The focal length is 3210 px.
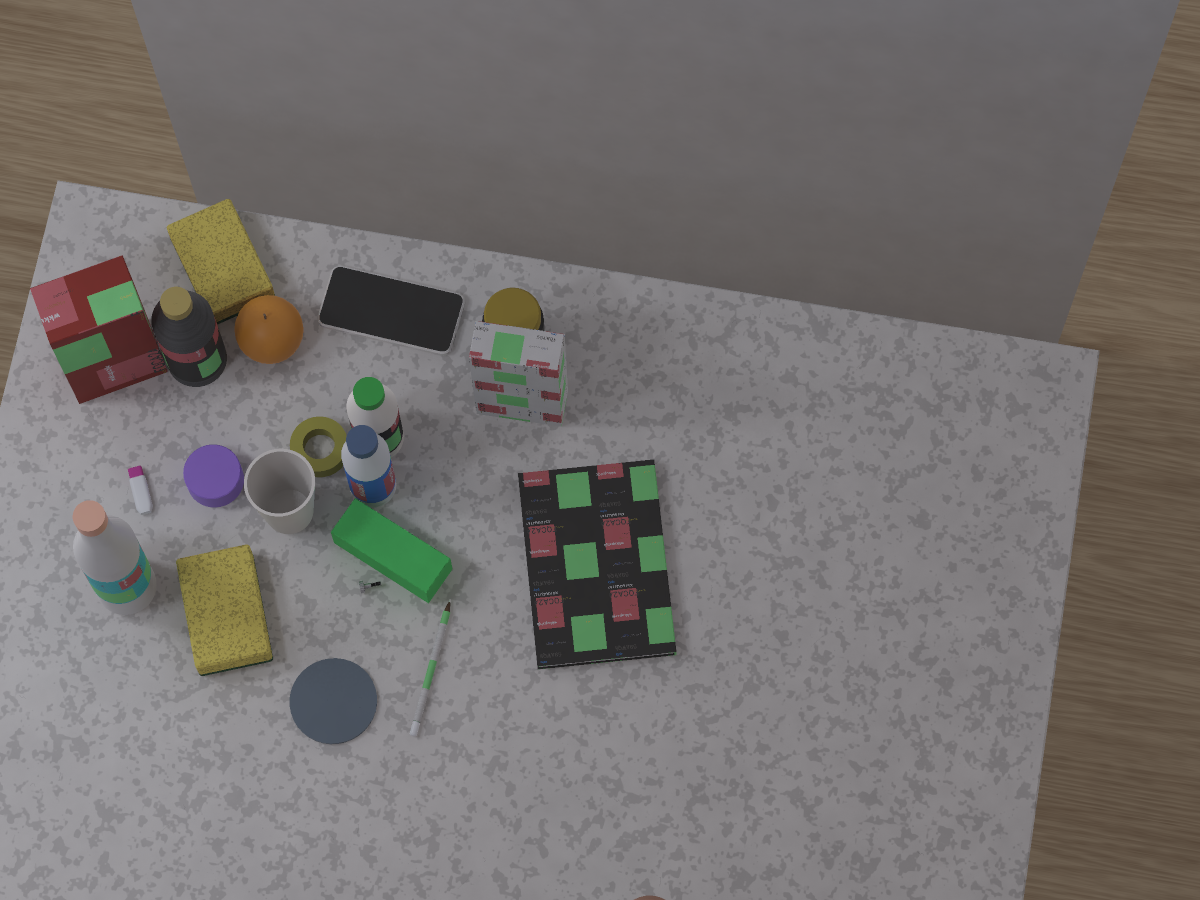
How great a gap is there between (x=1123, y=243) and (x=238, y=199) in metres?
1.126

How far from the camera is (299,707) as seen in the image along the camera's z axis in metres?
3.133

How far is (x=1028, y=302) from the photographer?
3913mm

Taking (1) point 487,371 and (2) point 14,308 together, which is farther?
(2) point 14,308

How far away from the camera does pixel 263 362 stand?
3223mm

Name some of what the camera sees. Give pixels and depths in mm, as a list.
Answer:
- coaster [333,701]: 3135 mm
- cylinder [213,475]: 3184 mm

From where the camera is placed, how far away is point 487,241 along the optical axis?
404.2 centimetres

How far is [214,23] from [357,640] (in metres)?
0.803

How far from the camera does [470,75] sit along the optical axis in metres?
3.580

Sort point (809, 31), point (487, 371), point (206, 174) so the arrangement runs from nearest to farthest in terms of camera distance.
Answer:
1. point (487, 371)
2. point (809, 31)
3. point (206, 174)

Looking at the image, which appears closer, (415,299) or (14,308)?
(415,299)

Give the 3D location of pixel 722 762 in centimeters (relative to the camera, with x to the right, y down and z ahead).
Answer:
(11.9, 30.3, 311.6)

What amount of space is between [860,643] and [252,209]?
4.146ft

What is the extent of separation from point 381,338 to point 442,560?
0.255 m

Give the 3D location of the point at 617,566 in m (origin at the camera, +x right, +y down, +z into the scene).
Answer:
(0.017, 0.115, 3.167)

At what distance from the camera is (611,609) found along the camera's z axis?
10.346 feet

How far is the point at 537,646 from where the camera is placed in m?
3.142

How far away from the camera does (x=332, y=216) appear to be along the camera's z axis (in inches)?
159.67
